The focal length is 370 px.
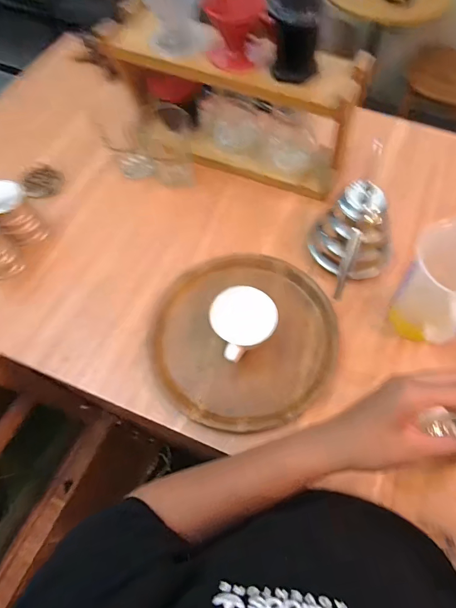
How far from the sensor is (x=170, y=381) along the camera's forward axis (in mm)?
559

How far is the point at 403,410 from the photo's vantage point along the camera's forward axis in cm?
29.4

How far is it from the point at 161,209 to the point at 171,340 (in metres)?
0.276

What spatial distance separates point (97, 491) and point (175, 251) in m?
0.716

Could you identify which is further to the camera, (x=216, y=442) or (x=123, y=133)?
(x=123, y=133)

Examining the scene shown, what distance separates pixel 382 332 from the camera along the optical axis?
56.2 cm

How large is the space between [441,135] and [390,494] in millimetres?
771

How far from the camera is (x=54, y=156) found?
0.786 metres

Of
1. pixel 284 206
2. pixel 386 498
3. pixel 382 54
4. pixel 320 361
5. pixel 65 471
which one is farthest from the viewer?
pixel 382 54

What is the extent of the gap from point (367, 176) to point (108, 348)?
1.827 ft

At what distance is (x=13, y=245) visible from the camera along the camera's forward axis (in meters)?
0.671

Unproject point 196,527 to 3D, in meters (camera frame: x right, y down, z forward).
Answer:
(-0.029, 0.213, 0.354)

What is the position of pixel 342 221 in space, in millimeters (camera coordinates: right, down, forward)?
(184, -131, 580)

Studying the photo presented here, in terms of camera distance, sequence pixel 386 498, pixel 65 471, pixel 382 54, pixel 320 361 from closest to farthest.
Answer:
pixel 386 498, pixel 320 361, pixel 65 471, pixel 382 54

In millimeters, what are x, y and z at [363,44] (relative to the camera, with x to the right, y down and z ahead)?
(686, -1304, 1839)

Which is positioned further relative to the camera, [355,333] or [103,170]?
[103,170]

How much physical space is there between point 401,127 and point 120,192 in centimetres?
60.5

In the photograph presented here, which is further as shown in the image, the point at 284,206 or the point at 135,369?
the point at 284,206

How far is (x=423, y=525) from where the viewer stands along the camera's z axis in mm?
450

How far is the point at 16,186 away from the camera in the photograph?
2.207 ft

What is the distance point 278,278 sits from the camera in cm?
63.2

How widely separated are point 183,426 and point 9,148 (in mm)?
677

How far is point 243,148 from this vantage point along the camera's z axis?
76.3 cm
